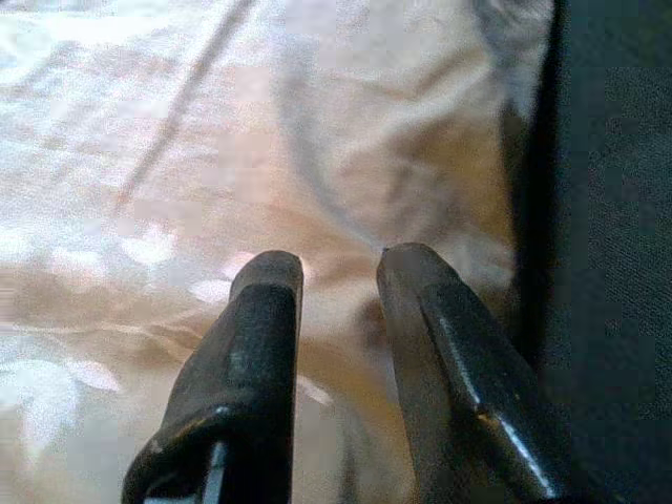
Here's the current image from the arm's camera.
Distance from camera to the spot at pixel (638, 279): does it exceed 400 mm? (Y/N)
N

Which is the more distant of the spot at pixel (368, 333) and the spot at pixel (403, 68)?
spot at pixel (403, 68)

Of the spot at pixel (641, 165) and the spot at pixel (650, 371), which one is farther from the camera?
spot at pixel (641, 165)

